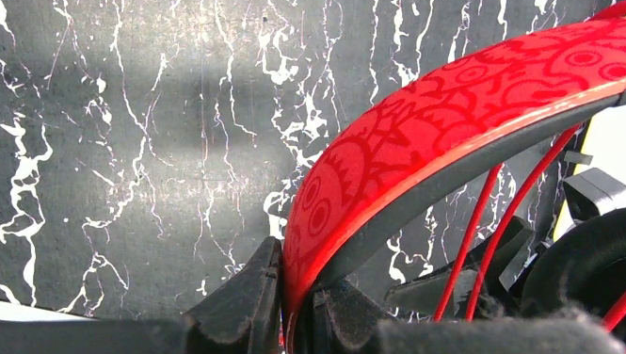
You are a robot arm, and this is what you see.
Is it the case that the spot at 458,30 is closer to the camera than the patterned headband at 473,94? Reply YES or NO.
NO
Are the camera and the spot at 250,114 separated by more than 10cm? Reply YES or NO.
YES
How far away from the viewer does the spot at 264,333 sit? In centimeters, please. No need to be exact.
8
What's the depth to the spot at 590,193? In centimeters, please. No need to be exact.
27
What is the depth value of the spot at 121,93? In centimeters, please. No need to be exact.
29
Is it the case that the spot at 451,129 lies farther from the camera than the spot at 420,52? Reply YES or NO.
NO
